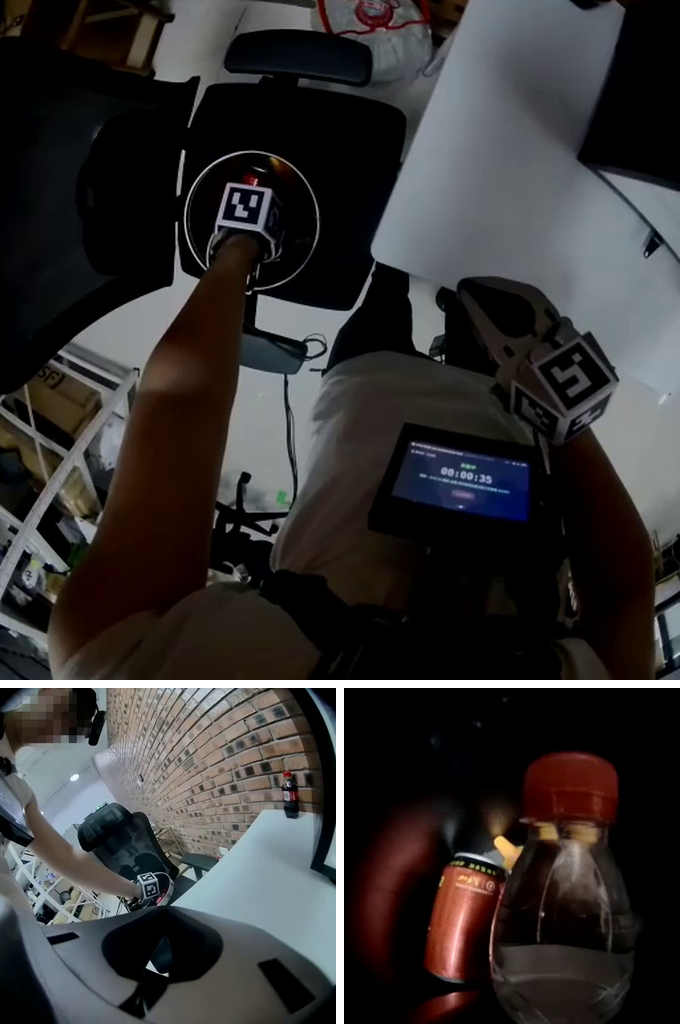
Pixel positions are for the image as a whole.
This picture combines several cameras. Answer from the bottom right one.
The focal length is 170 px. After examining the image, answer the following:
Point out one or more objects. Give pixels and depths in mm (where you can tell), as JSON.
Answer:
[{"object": "red-labelled bottle", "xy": [463, 920], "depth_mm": 143}, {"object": "clear bottle", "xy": [563, 942]}]

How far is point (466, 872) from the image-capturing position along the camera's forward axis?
154mm

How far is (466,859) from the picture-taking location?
16.2 cm

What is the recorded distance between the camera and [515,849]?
0.189 m

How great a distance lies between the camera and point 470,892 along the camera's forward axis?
5.87 inches

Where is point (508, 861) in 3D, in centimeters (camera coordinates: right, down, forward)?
(-0.4, 0.5, 18.5)

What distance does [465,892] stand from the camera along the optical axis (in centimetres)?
14.8

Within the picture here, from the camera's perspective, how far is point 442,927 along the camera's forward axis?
0.142 meters

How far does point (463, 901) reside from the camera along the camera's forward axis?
146 mm

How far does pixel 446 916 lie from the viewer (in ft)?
0.473
